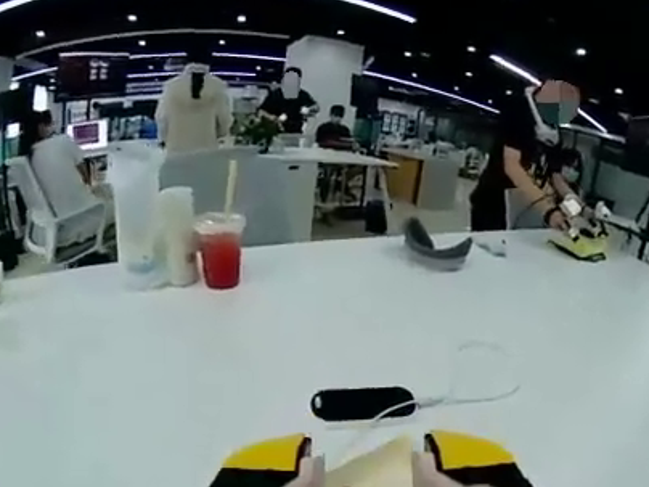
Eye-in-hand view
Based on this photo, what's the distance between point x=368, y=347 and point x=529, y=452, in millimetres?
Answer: 263 millimetres
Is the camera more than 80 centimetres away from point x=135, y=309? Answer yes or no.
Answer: no
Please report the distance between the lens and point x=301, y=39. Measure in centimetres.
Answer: 487.2 centimetres
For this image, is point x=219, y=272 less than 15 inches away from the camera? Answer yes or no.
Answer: no
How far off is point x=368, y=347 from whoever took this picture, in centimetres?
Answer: 46.1 centimetres
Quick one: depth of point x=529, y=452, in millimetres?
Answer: 275 millimetres
